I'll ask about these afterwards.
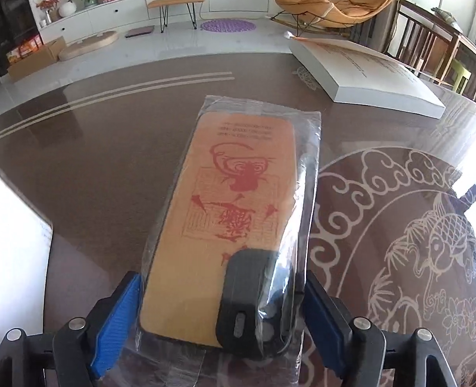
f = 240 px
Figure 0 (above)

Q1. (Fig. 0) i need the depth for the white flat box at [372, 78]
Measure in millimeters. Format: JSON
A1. {"estimate_mm": 229}

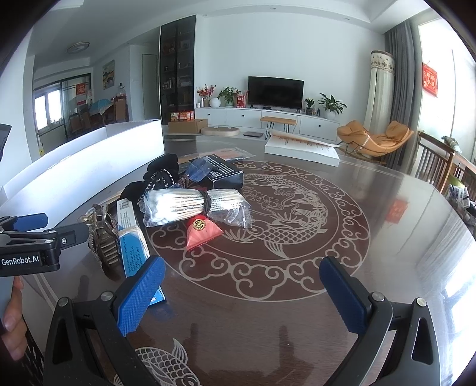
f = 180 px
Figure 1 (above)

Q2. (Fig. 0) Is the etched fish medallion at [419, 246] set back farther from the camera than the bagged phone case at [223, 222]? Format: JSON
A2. {"estimate": true}

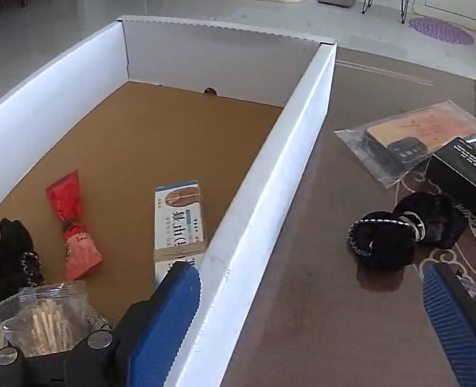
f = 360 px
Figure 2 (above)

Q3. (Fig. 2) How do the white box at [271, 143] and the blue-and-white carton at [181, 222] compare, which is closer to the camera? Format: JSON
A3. {"estimate": "white box"}

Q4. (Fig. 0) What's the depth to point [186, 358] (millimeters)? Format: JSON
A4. {"estimate_mm": 93}

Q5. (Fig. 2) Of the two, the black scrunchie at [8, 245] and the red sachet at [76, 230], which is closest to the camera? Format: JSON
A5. {"estimate": "black scrunchie"}

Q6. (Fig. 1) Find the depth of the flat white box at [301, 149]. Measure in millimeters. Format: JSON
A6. {"estimate_mm": 455}

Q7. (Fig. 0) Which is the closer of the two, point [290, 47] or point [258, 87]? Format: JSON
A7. {"estimate": "point [258, 87]"}

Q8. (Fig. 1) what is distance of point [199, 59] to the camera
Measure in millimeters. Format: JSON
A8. {"estimate_mm": 2427}

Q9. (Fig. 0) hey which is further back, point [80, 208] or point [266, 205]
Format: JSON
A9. {"estimate": "point [80, 208]"}

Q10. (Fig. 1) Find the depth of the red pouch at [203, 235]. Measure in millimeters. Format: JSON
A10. {"estimate_mm": 193}

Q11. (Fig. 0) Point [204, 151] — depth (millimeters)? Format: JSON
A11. {"estimate_mm": 134}

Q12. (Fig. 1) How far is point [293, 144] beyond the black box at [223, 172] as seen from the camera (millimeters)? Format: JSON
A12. {"estimate_mm": 191}

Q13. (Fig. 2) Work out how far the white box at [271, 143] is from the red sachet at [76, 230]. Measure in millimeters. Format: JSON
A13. {"estimate_mm": 188}

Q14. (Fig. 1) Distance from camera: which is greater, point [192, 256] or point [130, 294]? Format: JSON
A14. {"estimate": "point [192, 256]"}

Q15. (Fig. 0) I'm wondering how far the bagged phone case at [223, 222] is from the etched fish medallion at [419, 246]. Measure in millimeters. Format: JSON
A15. {"estimate_mm": 147}

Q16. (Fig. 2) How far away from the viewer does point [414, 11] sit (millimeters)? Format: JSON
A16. {"estimate_mm": 2293}

